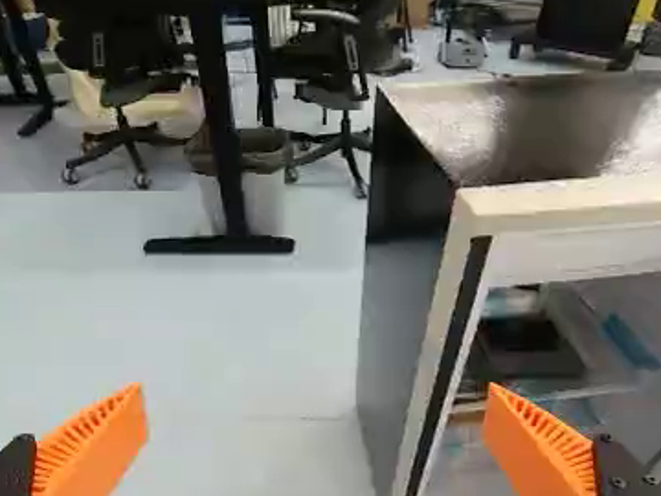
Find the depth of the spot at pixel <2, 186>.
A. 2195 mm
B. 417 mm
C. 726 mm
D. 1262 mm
A. 2195 mm
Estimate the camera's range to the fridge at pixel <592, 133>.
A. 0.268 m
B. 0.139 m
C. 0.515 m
C. 0.515 m
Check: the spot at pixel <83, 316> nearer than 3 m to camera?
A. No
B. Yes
B. Yes
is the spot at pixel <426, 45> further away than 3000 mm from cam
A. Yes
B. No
A. Yes
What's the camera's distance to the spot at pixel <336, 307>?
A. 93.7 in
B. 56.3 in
B. 56.3 in
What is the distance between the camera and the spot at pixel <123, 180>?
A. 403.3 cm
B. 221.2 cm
B. 221.2 cm
